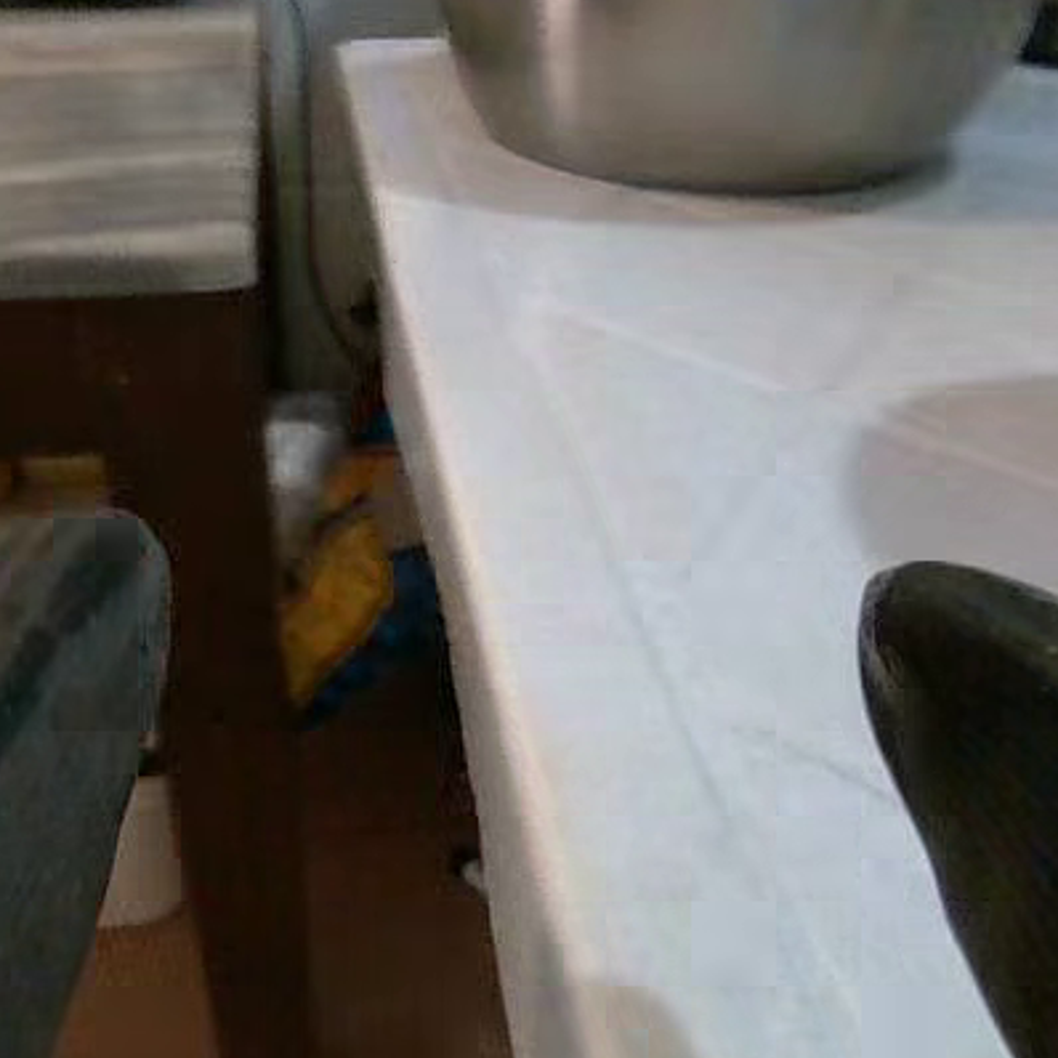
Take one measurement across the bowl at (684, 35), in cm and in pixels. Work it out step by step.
Real size ≈ 20.3 cm
Edges: (450, 35), (1027, 35)
Size in pixels = 1027 - 450 = 577 px
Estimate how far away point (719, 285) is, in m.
0.319
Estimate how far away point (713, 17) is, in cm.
33.5
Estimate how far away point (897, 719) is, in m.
0.094
